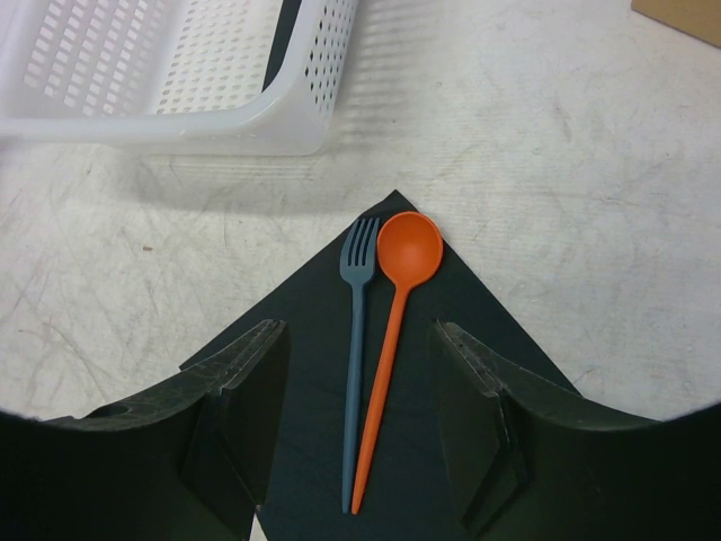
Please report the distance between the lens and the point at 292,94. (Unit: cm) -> 21.8 cm
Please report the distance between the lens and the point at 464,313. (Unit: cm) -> 25.8 cm
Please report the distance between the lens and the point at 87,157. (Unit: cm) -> 42.6 cm
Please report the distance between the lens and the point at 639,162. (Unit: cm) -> 24.7 cm
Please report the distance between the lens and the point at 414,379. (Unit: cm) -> 25.9 cm
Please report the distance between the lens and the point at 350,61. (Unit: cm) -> 33.9 cm
